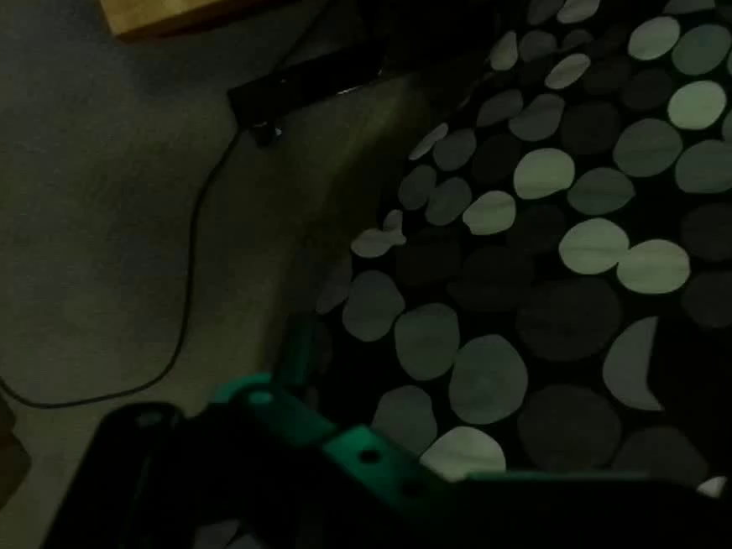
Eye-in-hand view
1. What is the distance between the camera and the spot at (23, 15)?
106.3 cm
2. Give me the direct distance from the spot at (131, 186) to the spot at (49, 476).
59.2 cm
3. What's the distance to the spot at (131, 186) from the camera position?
112.0 cm
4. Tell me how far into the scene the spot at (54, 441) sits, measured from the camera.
119.4 cm
